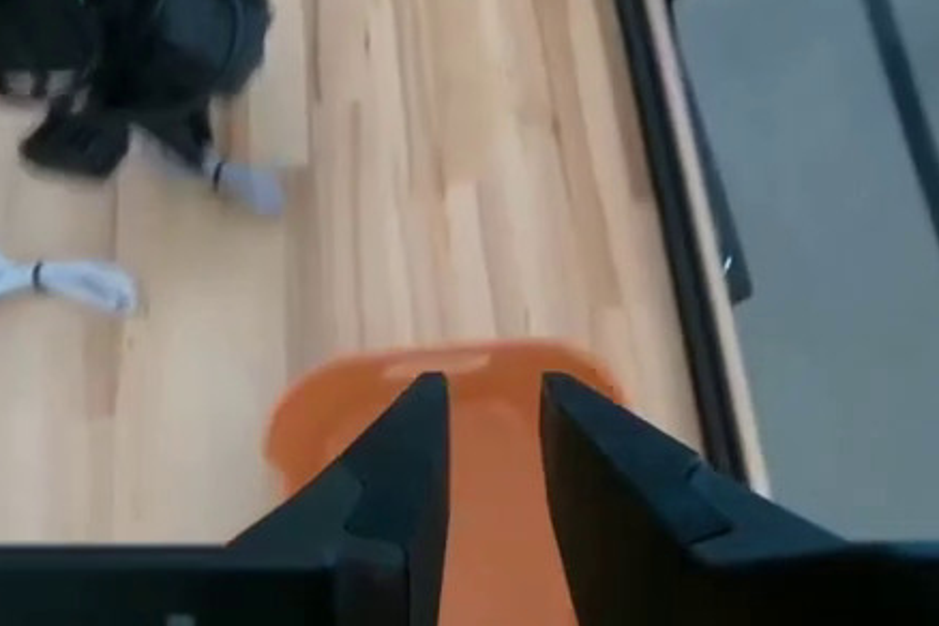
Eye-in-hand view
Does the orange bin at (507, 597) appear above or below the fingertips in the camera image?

In the camera image, the orange bin at (507, 597) is below the fingertips.

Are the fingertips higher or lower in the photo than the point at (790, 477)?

The fingertips are higher in the photo.

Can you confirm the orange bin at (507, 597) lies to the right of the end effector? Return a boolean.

True

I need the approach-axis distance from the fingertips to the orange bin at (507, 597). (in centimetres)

24.6 cm more.

